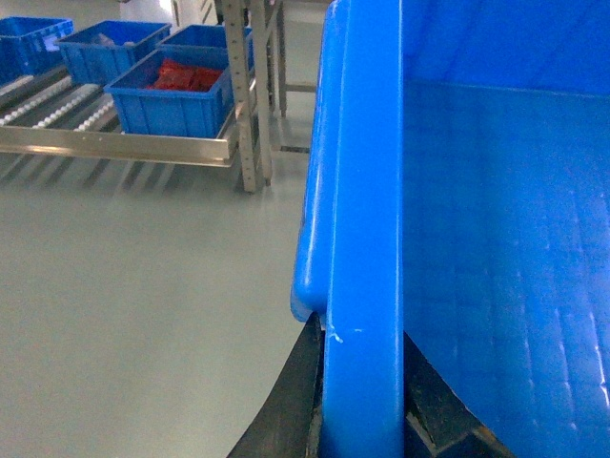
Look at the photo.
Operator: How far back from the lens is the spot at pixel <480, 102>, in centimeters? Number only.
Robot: 27.2
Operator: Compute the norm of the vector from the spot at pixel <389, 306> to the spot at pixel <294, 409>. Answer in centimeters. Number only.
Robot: 2.5
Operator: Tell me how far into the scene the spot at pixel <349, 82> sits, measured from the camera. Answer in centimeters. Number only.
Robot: 9.2
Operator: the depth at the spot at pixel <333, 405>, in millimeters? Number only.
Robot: 67
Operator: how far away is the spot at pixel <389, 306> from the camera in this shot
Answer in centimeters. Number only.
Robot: 7.3
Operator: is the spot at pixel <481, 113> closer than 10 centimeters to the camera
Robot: No
